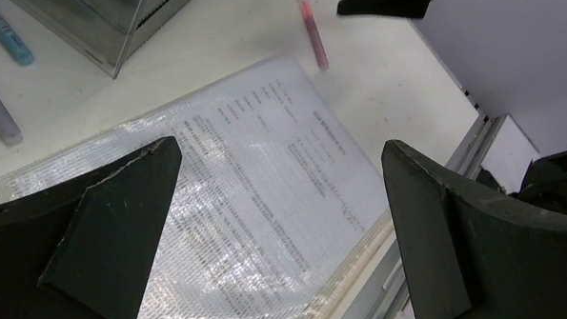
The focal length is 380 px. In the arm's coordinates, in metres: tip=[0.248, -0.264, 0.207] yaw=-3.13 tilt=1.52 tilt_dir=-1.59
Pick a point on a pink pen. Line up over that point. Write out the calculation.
Pink pen: at (304, 6)
Where the gripper would land: (150, 251)
Error right in the image ≈ 0.125 m
Error up in the image ≈ 0.340 m
Image right, in the arm's axes = (cos(yaw), sin(yaw)) = (cos(-3.13), sin(-3.13)) = (-1.000, -0.012)
Image up, in the arm's axes = (-sin(yaw), cos(yaw)) = (0.012, -1.000)
Move = error right × image right + error up × image up = 0.125 × (-1.000, -0.012) + 0.340 × (0.012, -1.000) = (-0.121, -0.342) m
New position = tip + move = (0.248, -0.264) + (-0.121, -0.342) = (0.127, -0.606) m
Distance to move = √((-0.121)² + (-0.342)²) = 0.363 m
Already lined up (within 0.02 m)? 0.363 ≥ 0.02, so no
